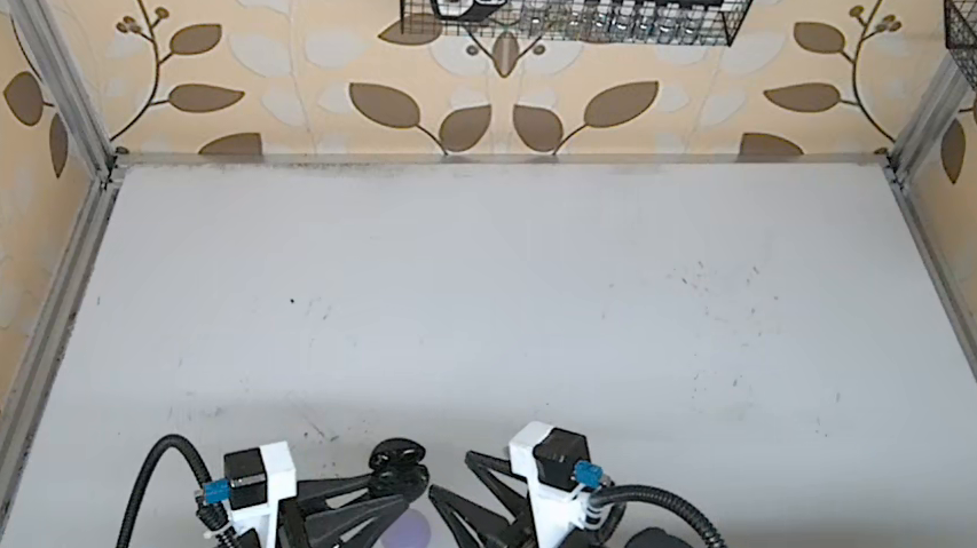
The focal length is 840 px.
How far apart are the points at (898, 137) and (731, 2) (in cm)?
53.3
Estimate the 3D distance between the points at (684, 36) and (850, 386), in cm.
45.6
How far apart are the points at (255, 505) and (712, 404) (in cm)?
59.5
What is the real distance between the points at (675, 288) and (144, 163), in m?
0.777
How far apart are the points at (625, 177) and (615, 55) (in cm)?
18.0
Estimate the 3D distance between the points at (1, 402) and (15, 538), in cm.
19.5
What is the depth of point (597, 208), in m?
1.195
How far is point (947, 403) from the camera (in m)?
0.984
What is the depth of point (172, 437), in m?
0.640
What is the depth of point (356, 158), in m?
1.241
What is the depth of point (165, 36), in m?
1.105
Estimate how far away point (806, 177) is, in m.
1.230
